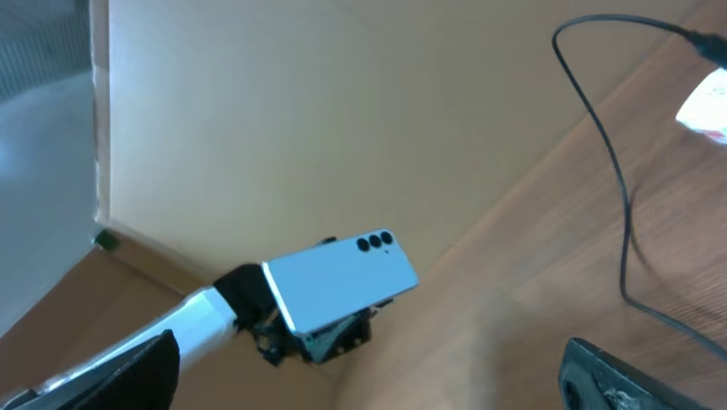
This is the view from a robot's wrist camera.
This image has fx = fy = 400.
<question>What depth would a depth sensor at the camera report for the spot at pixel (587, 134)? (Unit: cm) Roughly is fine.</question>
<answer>Seen from the camera, the spot at pixel (587, 134) lies at a depth of 53 cm.</answer>
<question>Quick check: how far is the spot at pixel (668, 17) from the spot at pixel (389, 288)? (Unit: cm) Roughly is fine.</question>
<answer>The 3D distance between the spot at pixel (668, 17) and the spot at pixel (389, 288) comes to 47 cm.</answer>
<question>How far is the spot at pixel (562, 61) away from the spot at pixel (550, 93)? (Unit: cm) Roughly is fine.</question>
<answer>The distance from the spot at pixel (562, 61) to the spot at pixel (550, 93) is 5 cm.</answer>
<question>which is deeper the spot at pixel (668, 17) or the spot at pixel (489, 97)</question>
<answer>For the spot at pixel (668, 17) versus the spot at pixel (489, 97), the deeper object is the spot at pixel (489, 97).</answer>
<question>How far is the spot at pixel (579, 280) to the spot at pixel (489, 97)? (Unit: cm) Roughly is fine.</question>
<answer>Straight-line distance, the spot at pixel (579, 280) to the spot at pixel (489, 97): 31 cm.</answer>
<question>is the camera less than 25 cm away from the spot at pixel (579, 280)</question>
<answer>no</answer>
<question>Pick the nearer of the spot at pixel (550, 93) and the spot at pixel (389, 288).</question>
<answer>In the comparison between the spot at pixel (550, 93) and the spot at pixel (389, 288), the closer to the camera is the spot at pixel (389, 288).</answer>
